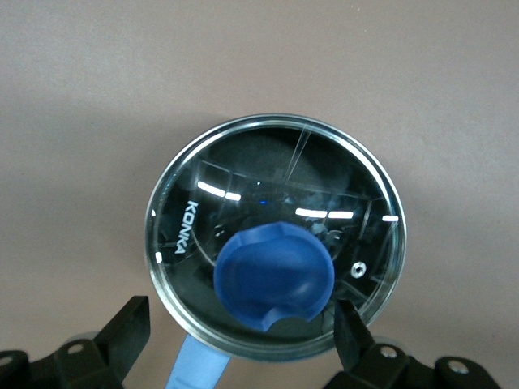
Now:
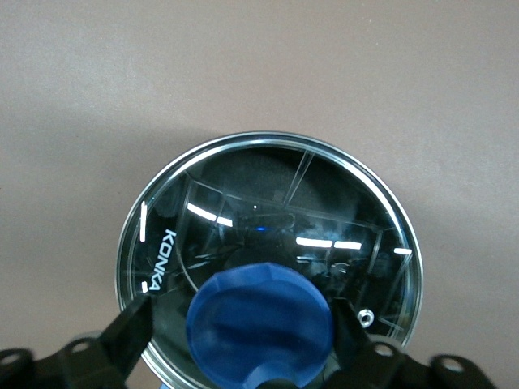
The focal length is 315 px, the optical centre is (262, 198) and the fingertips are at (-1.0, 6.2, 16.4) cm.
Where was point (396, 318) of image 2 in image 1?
[383, 276]
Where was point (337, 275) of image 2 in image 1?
[332, 242]
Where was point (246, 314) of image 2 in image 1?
[264, 264]
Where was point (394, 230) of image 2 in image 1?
[383, 200]
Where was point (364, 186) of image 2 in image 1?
[356, 159]
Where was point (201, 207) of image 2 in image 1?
[211, 185]
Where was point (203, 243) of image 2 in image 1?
[217, 214]
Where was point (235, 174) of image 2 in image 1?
[240, 154]
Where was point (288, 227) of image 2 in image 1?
[288, 200]
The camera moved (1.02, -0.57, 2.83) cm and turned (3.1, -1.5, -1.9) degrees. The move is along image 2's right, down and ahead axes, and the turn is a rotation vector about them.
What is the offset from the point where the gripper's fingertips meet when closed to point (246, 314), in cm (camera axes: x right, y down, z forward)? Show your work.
In image 1: (264, 264)
Lens distortion: small
With the camera's turn undone = (264, 264) rotated by (-3.1, 1.5, 1.9) degrees = (270, 282)
Parallax in y = 282 - 314 = -32 px
Pixels from centre = 282 - 198 = 84 px
Depth = (focal length × move down - pixels from centre × move ahead) / parallax = (315 × (-0.57) - 84 × 2.83) / (-32) = (-179.55 - 237.72) / (-32) = -417.27 / (-32) = 13.0 cm
Right of the camera = (x - centre x) × depth / focal length = (246 - 262) × 13.0 / 315 = -0.7 cm
Down from the camera = (y - centre y) × depth / focal length = (314 - 198) × 13.0 / 315 = 4.8 cm
Offset = (right, down, depth) - fingertips = (-0.7, 4.8, 13.0) - (-1.0, 6.2, 16.4) = (0.3, -1.4, -3.4) cm
Between the fingers? maybe
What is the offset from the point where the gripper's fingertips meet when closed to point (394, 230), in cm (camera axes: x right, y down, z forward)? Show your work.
In image 1: (383, 200)
Lens distortion: small
With the camera's turn undone = (383, 200) rotated by (-3.1, 1.5, 1.9) degrees = (392, 221)
Parallax in y = 221 - 230 = -9 px, too small to triangulate
Estimated depth ≈ 17.5 cm
Right of the camera = (x - centre x) × depth / focal length = (394 - 262) × 17.5 / 315 = 7.3 cm
Down from the camera = (y - centre y) × depth / focal length = (230 - 198) × 17.5 / 315 = 1.8 cm
Offset = (right, down, depth) - fingertips = (7.3, 1.8, 17.5) - (-1.0, 6.2, 16.4) = (8.3, -4.4, 1.1) cm
Between the fingers? no
